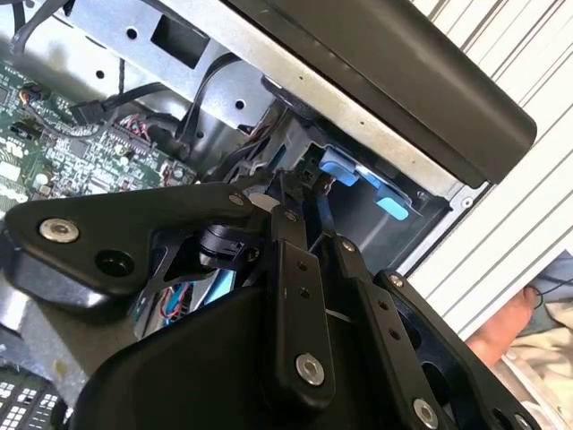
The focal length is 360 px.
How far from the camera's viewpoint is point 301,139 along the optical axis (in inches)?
6.34

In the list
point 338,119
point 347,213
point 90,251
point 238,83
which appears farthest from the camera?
point 347,213

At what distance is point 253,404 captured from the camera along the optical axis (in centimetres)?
6.1

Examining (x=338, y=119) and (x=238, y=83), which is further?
(x=238, y=83)

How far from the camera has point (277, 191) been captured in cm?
13.8

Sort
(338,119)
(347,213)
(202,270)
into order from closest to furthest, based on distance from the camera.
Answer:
(202,270) < (338,119) < (347,213)

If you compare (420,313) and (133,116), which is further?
(133,116)

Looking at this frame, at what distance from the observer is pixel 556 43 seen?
293 mm

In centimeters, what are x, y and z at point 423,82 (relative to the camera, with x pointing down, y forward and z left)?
(-4.8, 12.7, -5.0)

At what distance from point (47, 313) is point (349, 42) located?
114 mm

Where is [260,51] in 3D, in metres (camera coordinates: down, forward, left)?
(-0.054, 0.117, 0.008)

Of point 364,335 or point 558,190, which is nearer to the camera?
point 364,335

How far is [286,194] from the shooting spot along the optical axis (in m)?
0.135

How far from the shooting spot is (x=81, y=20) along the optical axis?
16.6 centimetres

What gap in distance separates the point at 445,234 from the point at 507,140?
46 mm

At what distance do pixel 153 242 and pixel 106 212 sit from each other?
0.012 metres

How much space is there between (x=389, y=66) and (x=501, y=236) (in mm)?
328

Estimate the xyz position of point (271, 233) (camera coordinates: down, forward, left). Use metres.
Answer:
(0.006, 0.105, 0.004)

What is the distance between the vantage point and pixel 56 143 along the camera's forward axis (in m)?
0.264

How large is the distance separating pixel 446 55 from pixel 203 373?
130mm

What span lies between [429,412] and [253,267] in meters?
0.062

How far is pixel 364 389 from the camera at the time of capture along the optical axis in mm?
74

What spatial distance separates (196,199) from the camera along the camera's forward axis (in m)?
0.100
